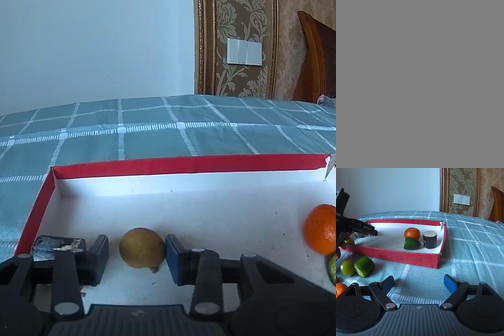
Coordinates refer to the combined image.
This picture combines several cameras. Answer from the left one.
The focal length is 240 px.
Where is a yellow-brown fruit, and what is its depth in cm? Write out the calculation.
Location: (141, 247)
Opposite edges: (137, 268), (147, 228)
Size in pixels = √((147 − 137)² + (268 − 228)²) = 41 px
Actual size ≈ 2.7 cm
Depth = focal length × actual size ÷ size in pixels = 240 × 2.7 ÷ 41 = 15.8 cm
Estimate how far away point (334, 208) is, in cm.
14.4
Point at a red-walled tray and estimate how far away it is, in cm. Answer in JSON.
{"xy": [195, 164], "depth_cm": 21.7}
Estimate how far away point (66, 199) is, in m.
0.22
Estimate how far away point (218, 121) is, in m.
0.38
